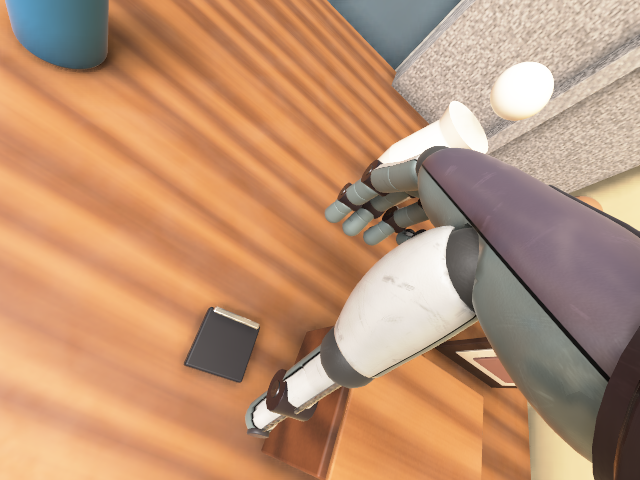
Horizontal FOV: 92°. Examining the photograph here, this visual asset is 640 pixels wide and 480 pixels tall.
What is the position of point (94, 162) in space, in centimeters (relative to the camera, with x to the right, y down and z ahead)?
(-19.5, -6.7, 26.7)

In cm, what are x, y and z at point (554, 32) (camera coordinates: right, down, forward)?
(35.6, -31.5, 47.0)

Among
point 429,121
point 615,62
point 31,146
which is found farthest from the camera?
point 429,121

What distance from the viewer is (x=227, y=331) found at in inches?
10.61

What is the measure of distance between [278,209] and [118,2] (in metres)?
0.281

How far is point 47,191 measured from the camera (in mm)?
242

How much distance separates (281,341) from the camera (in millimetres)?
304

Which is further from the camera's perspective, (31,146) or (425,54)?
(425,54)

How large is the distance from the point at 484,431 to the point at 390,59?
692mm

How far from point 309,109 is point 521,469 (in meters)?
0.588

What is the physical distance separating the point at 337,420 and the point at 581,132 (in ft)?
2.169

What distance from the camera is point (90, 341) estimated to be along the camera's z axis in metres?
0.224

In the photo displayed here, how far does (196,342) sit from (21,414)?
0.108m

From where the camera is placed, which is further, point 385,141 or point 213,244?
point 385,141

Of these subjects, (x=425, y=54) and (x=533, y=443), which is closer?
(x=533, y=443)

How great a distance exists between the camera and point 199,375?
255mm

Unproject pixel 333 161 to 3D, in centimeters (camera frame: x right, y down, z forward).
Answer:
(1.9, -11.1, 43.8)

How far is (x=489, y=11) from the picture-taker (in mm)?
477

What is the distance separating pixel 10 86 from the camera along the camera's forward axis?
0.828 feet

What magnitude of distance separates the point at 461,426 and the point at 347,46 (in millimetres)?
603

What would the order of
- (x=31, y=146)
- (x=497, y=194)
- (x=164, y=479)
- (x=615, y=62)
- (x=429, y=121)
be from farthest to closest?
(x=429, y=121) > (x=615, y=62) > (x=31, y=146) > (x=164, y=479) > (x=497, y=194)

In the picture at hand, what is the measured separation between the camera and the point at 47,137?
0.834 feet

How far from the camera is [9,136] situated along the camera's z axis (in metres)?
0.240
